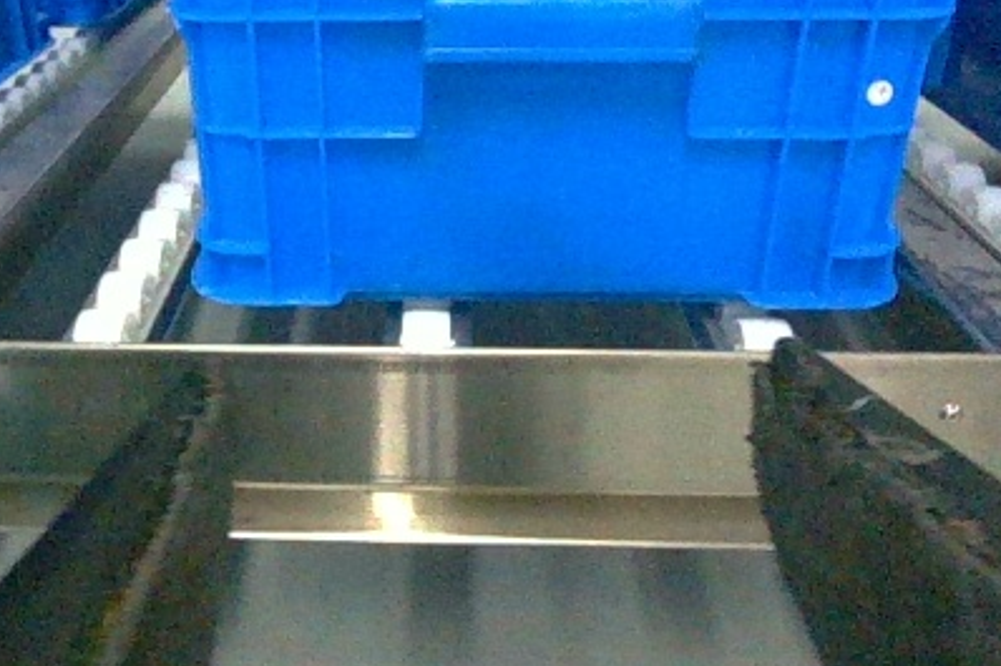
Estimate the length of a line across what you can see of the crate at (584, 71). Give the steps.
True size: about 29.3 cm
Edge pixels: (191, 70), (921, 73)
Apparent size = sqrt((921 - 191)^2 + (73 - 70)^2) = 730 px
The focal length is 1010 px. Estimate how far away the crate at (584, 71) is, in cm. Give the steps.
Distance = focal length * true size / apparent size = 1010 * 29.3 / 730 = 40.5 cm
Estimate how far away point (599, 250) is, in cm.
44.0
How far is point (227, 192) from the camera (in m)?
0.44
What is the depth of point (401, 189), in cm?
43.0
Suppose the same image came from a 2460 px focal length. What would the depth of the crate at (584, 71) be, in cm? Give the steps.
Distance = focal length * true size / apparent size = 2460 * 29.3 / 730 = 98.7 cm
